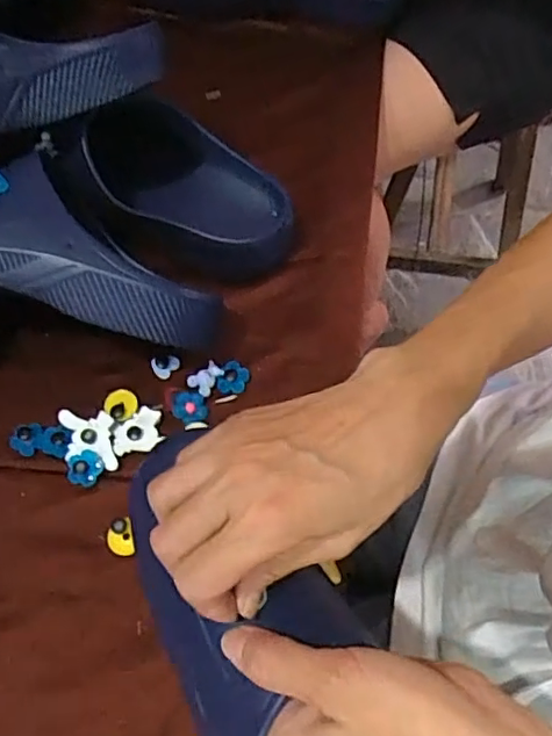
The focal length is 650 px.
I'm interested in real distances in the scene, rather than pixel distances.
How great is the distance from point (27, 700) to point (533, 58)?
2.393ft

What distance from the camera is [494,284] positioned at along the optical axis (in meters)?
0.341

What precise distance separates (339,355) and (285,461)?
0.787 ft

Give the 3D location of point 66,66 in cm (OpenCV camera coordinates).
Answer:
(-14.2, -20.5, 43.6)

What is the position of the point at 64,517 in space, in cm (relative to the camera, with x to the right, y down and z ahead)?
(-14.7, 10.4, 44.0)

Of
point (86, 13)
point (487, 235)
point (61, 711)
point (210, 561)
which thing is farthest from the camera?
point (487, 235)

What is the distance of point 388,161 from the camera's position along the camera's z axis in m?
0.714

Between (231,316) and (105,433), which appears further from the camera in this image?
(231,316)

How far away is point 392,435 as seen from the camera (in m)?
0.268

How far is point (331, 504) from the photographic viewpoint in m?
0.256

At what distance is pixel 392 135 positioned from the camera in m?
0.691

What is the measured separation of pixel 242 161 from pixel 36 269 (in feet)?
0.676

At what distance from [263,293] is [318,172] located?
0.390 feet

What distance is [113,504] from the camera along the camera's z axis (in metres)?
0.438

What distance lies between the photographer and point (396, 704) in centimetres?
24.4

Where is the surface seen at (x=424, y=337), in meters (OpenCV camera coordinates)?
(0.068, -0.014, 0.304)

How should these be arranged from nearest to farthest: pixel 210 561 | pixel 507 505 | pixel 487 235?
pixel 210 561 < pixel 507 505 < pixel 487 235

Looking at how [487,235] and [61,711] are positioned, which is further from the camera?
[487,235]

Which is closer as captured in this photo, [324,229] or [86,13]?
[324,229]

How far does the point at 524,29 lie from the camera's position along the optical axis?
0.665 metres

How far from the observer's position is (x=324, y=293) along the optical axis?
51.9 cm

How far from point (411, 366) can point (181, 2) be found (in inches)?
23.31

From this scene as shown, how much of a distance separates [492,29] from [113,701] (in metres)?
0.678
